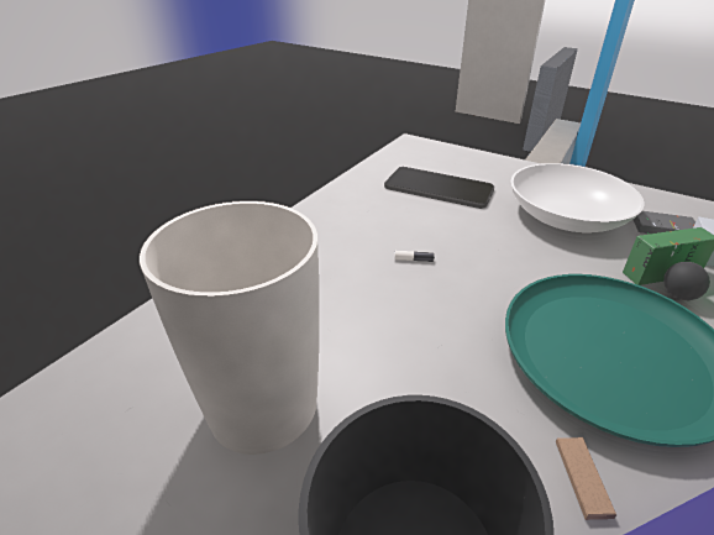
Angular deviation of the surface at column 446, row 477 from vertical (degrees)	11 deg
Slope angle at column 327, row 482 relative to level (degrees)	84 deg
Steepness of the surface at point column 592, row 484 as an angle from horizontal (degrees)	0 deg
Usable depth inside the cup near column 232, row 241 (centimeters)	14.8 cm
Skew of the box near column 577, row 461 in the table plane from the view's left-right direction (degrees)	89 deg
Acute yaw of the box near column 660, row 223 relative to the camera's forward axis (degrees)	74 deg
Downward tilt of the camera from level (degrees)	37 deg
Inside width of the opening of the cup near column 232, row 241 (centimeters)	9.2 cm
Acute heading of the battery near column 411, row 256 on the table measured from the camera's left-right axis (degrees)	6 deg
